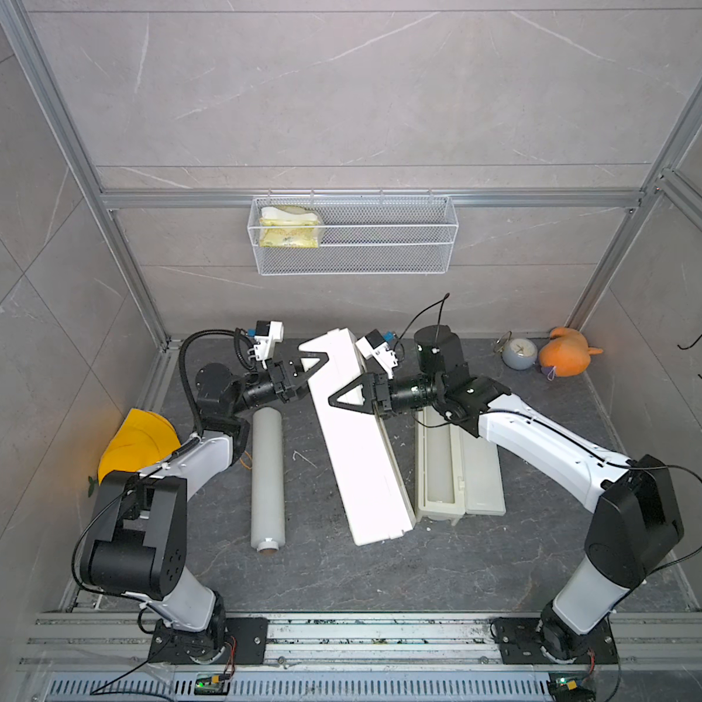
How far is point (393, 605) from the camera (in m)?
0.80
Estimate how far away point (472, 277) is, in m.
1.11
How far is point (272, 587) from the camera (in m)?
0.81
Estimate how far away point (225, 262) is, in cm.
107.4
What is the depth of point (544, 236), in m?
1.02
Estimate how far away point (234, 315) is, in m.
1.20
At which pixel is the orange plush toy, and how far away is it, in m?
(568, 351), 1.090 m
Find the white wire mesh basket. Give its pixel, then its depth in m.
(311, 236), 0.878 m
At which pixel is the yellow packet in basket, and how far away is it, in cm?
(298, 227), 88.3 cm
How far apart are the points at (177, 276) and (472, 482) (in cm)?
87.3
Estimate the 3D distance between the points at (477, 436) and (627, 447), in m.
0.68
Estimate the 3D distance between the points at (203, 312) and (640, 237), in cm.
111.6
